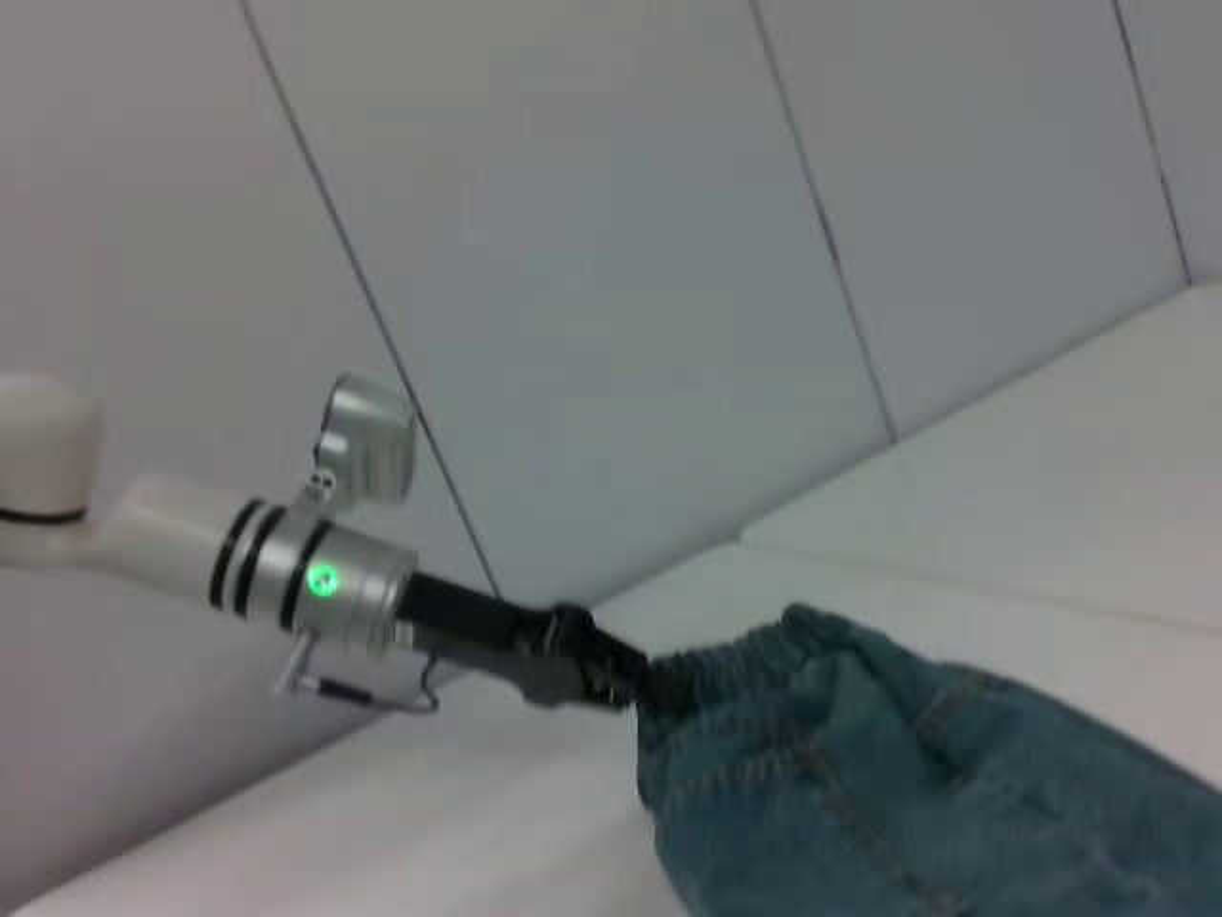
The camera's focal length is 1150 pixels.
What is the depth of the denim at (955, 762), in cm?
50.4
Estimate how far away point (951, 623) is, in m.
0.650
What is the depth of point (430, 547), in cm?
86.3
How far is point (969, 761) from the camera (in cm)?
47.2
